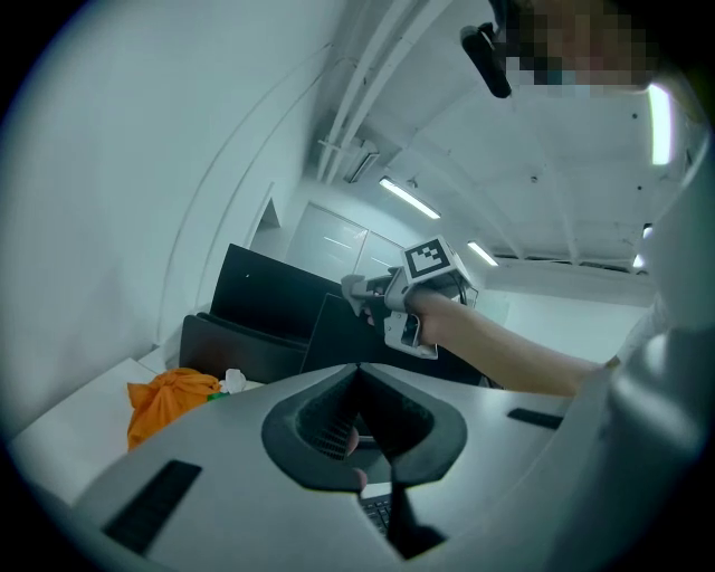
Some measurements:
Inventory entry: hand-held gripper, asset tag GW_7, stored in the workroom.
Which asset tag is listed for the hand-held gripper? The listed asset tag is GW_7.
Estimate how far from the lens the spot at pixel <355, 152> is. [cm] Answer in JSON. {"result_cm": 206}
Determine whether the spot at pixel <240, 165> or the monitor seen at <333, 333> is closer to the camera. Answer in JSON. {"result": "monitor seen at <333, 333>"}
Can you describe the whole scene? A wide fisheye view shows dark gripper jaws in the foreground and a person's arm reaching in with a second hand-held device bearing a square marker. Behind them are dark panels that look like monitors, and an orange cloth or bag lies on a white surface to the left. The room has white walls and a white ceiling with bright strip lights and pipes.
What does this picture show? It is a fisheye view from a gripper in a white room, with a person's arm holding another gripper device that has a black-and-white square marker on it.
